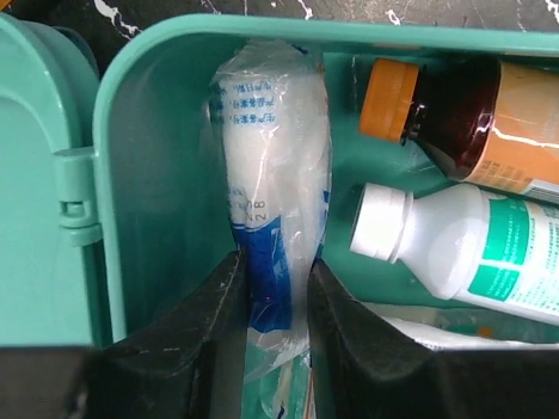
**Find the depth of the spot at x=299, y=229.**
12.9 centimetres

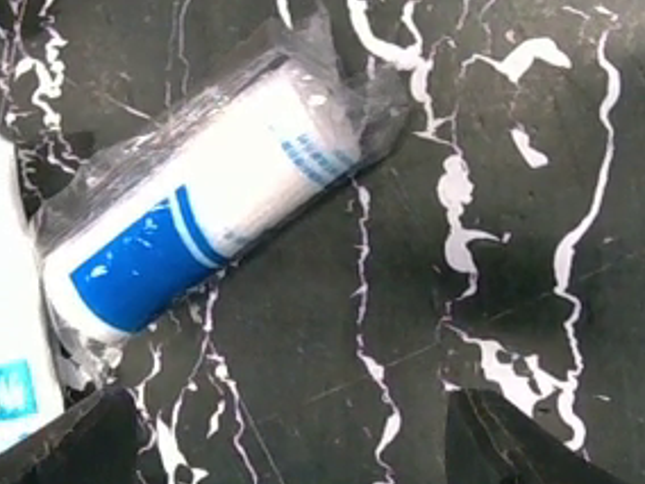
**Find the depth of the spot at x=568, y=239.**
21.2 centimetres

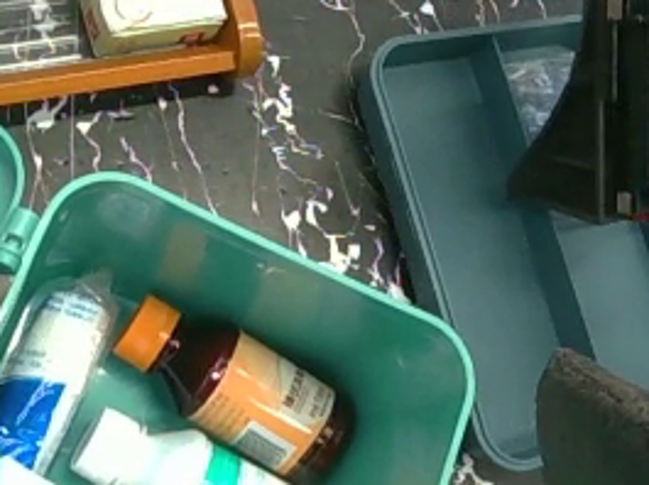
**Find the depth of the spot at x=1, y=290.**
29.4 centimetres

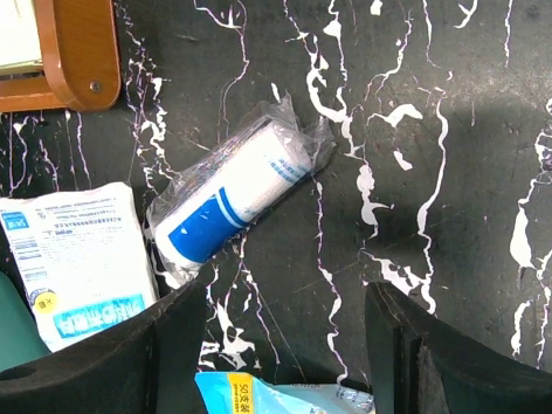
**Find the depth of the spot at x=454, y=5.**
19.3 centimetres

